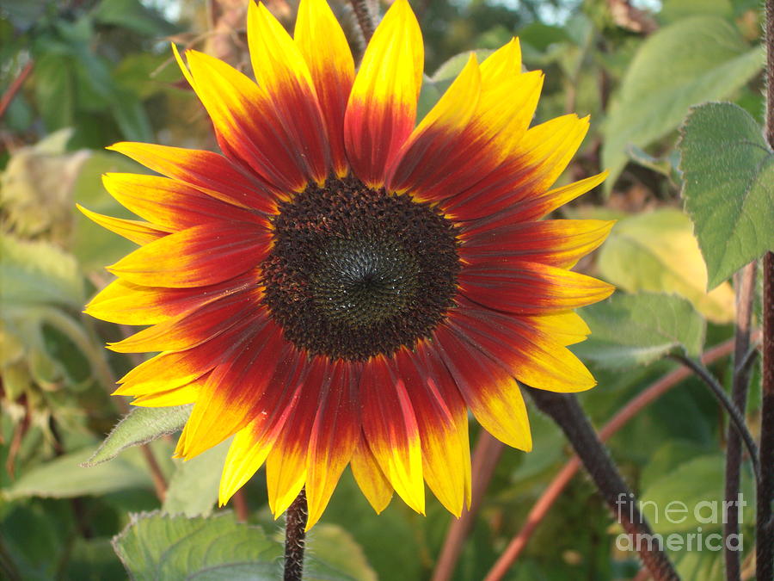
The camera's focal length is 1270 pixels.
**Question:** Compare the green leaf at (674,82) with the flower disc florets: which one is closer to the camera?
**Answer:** The flower disc florets

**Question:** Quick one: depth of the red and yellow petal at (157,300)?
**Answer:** 31.8 cm

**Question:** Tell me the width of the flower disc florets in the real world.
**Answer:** 5.3 cm

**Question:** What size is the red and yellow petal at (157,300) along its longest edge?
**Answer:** 4.4 cm

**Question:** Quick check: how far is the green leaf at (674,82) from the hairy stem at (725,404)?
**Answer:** 17.8 cm

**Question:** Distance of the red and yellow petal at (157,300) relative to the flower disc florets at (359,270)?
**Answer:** 5.6 cm

